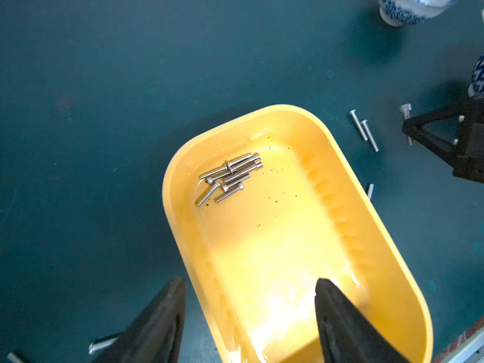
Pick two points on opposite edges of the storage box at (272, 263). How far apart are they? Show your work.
Real size: about 16.2 cm
Edge pixels: (196, 294), (381, 221)
Size in pixels = sqrt((381 - 196)^2 + (294 - 221)^2) = 199 px
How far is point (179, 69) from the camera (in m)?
0.260
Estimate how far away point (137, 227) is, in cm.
21.2
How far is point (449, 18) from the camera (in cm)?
34.2
